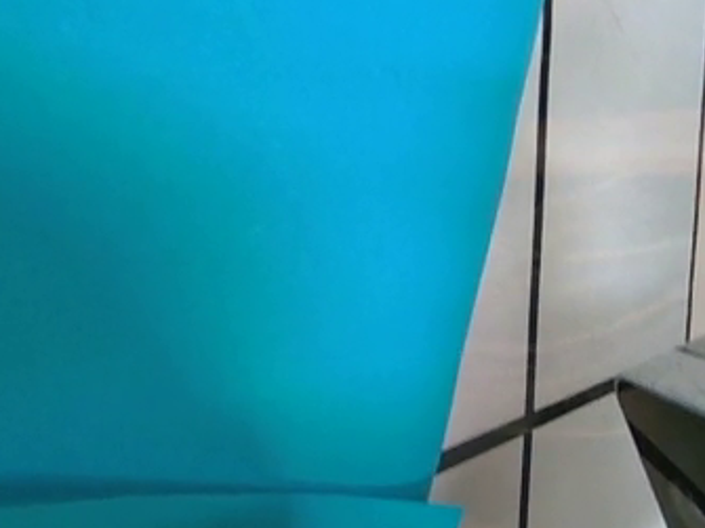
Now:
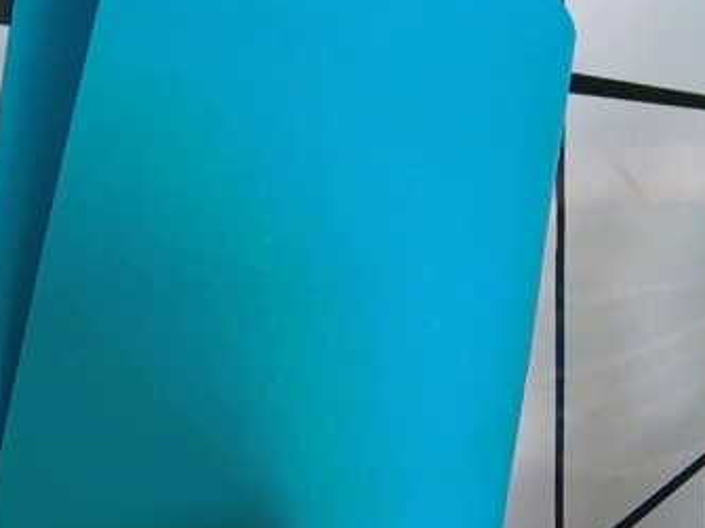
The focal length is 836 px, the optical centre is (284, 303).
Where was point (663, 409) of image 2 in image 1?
[642, 284]
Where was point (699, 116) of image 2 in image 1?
out of view
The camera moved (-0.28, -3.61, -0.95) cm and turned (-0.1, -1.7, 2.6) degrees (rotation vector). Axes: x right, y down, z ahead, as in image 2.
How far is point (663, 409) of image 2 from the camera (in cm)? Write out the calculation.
In image 1: (642, 284)
Lens distortion: small
Without the rotation = (642, 284) rotated by (0.1, 1.7, -2.6) degrees = (670, 265)
Parallax in y = 265 − 409 = -144 px
Pixels from centre = 265 − 303 = -38 px
Depth = (focal length × move down − pixels from centre × move ahead) ÷ parallax = (836 × (-3.61) − (-38) × (-0.95)) ÷ (-144) = (-3017.96 − 36.1) ÷ (-144) = -3054.06 ÷ (-144) = 21.2 cm
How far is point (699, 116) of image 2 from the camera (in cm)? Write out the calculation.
In image 1: out of view, so can't triangulate
Depth ≈ 21.7 cm
